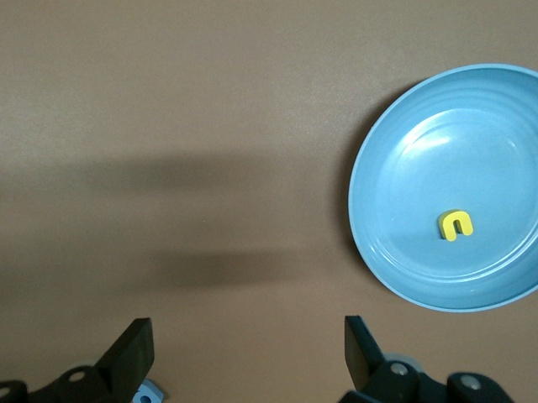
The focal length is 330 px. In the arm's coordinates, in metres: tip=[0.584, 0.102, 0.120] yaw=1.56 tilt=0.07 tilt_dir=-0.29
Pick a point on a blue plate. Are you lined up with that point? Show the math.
Blue plate: pixel (452, 146)
Where the gripper would land: (259, 245)
Offset right in the image ~ 0.160 m
Offset up in the image ~ 0.084 m
Image right, in the arm's axes = (cos(yaw), sin(yaw)) = (cos(1.56), sin(1.56)) = (0.011, 1.000)
Image up, in the arm's axes = (-sin(yaw), cos(yaw)) = (-1.000, 0.011)
Move = offset right * image right + offset up * image up = 0.160 * (0.011, 1.000) + 0.084 * (-1.000, 0.011) = (-0.082, 0.161) m
Goal = tip + move = (0.584, 0.102) + (-0.082, 0.161) = (0.502, 0.263) m
Length of the move = sqrt((-0.082)**2 + 0.161**2) = 0.181 m
Lined up (within 0.02 m)? 0.181 >= 0.02, so no
